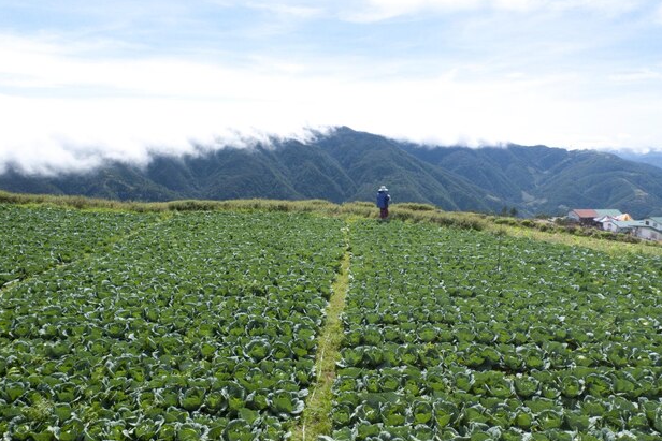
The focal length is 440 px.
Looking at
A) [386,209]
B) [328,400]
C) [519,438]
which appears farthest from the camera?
[386,209]

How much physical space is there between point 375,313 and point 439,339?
1.82 m

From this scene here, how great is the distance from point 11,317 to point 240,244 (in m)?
10.1

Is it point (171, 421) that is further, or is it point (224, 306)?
point (224, 306)

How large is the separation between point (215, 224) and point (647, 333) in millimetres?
20472

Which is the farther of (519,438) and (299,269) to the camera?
(299,269)

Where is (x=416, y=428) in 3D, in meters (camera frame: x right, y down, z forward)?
(1.30, 3.17, 6.71)

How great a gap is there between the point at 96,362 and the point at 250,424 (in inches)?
143

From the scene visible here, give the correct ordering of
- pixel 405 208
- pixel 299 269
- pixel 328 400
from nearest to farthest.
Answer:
pixel 328 400 → pixel 299 269 → pixel 405 208

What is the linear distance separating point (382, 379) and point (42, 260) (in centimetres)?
1384

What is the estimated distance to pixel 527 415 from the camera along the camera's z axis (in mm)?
7030

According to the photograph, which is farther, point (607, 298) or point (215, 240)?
point (215, 240)

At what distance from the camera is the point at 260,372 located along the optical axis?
835cm

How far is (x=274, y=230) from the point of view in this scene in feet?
78.5

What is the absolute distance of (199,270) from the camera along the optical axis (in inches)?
596

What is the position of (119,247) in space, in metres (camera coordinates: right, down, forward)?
(-8.97, 1.15, 18.78)

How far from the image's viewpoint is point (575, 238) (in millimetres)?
26906

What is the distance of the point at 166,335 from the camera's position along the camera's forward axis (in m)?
9.76

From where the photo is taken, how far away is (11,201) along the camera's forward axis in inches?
1233

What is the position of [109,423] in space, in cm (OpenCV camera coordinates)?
(-337, 309, 673)

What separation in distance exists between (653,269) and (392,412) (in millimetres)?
15720

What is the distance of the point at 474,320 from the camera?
441 inches

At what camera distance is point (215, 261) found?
16.6m
